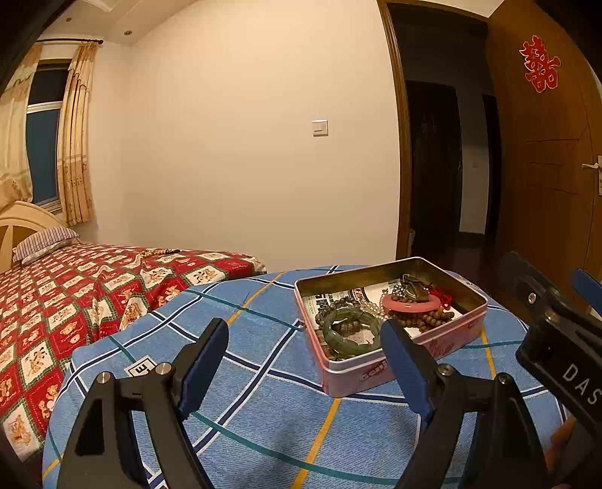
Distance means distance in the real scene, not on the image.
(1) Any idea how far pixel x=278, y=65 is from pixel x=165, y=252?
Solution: 1.28 metres
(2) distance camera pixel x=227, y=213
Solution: 1.49 metres
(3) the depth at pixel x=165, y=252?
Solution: 0.63 metres
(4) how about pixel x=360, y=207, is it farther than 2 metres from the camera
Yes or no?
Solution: No
